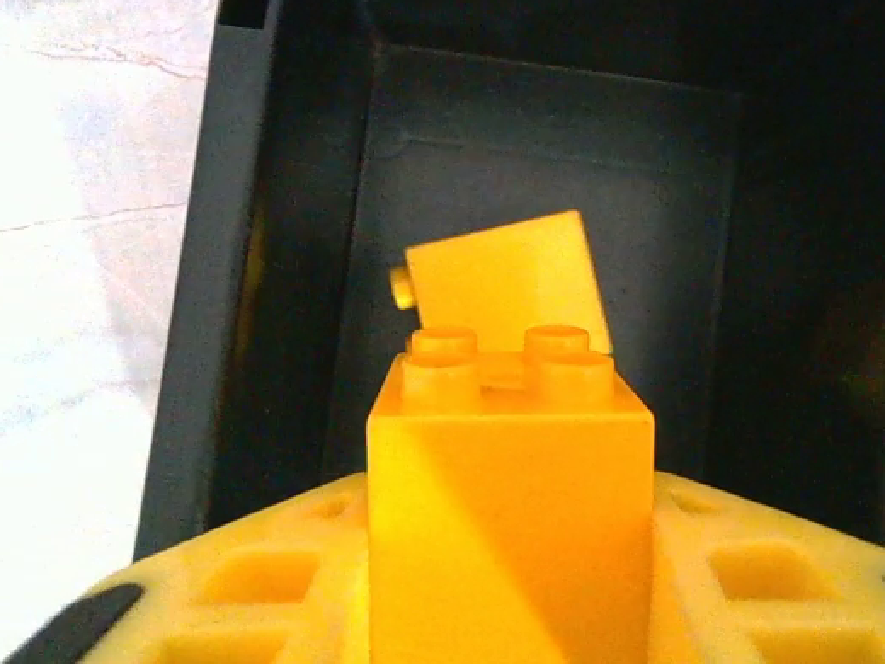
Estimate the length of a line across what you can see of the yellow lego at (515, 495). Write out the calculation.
True size ≈ 3.1 cm
Edge pixels: (368, 495), (650, 495)
Apparent size = 650 − 368 = 282 px
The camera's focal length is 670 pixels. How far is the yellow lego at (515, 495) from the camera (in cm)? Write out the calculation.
Depth = focal length × true size / apparent size = 670 × 3.1 / 282 = 7.4 cm
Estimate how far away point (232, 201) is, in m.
0.098
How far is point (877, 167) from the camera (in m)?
0.115
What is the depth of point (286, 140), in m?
0.112
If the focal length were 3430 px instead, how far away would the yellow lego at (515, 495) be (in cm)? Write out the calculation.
Depth = focal length × true size / apparent size = 3430 × 3.1 / 282 = 37.7 cm
